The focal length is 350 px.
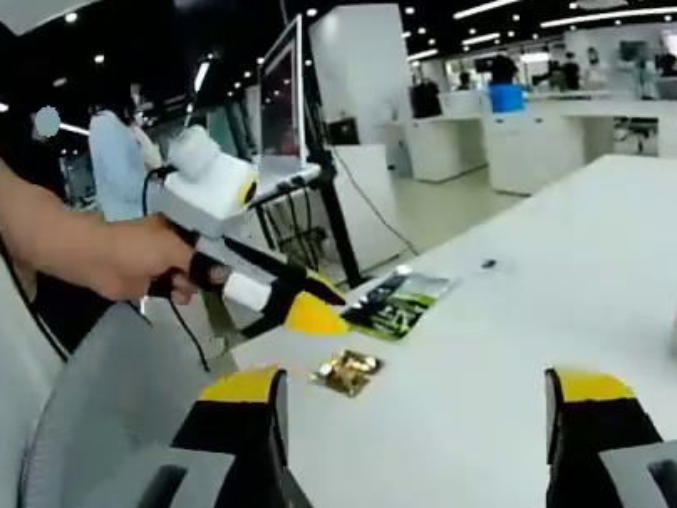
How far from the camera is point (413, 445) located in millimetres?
261

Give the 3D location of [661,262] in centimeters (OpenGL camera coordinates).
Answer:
(42.7, -2.5, -33.1)

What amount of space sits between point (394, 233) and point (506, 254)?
1.771m

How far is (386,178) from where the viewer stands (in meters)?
2.112

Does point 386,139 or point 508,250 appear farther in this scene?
point 386,139

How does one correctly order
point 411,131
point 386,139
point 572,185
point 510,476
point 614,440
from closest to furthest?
point 614,440
point 510,476
point 572,185
point 411,131
point 386,139

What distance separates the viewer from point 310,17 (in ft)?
14.287

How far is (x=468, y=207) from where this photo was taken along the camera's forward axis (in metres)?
2.789

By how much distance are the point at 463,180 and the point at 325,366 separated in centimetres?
354.0

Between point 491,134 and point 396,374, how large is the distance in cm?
284.9

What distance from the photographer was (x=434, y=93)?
10.976 ft

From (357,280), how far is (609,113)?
2.218m

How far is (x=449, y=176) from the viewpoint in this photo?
141.73 inches

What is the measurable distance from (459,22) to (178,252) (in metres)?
5.775

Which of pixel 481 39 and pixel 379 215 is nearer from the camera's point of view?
pixel 379 215

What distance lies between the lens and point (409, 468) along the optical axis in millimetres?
240

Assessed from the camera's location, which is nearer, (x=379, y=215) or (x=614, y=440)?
(x=614, y=440)

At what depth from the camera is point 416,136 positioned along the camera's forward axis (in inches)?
141.39

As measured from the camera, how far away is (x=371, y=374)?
1.173 feet

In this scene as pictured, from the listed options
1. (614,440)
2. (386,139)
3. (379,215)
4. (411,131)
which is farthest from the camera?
(386,139)

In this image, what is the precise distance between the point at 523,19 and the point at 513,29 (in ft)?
0.817

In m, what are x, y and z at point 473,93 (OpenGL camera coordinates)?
(1.251, 1.547, -2.966)

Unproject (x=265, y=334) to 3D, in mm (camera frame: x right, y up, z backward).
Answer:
(-106, -113, -487)
